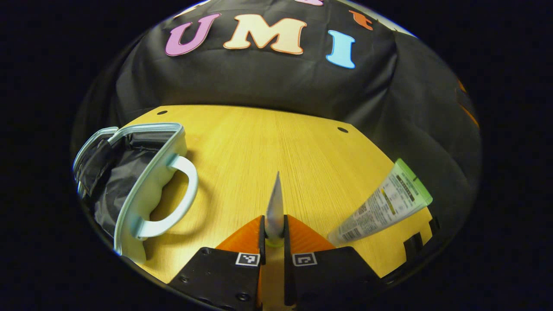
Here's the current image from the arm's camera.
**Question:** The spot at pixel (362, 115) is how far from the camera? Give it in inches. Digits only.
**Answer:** 24.9

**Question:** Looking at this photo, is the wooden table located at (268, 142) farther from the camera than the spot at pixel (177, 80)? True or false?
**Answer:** false

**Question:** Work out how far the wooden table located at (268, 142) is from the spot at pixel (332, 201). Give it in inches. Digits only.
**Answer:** 9.2

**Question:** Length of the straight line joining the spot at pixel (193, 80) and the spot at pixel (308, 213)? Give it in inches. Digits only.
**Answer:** 29.2

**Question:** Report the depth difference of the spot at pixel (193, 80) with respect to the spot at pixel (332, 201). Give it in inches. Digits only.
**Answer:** 9.5

